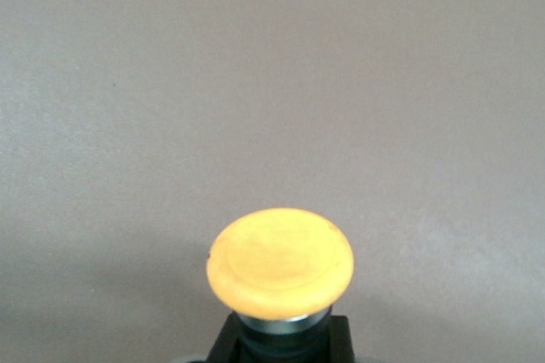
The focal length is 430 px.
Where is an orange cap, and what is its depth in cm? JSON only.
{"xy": [279, 263], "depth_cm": 10.9}
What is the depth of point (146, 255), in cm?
22.5
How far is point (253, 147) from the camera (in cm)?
23.9
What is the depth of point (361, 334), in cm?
23.2
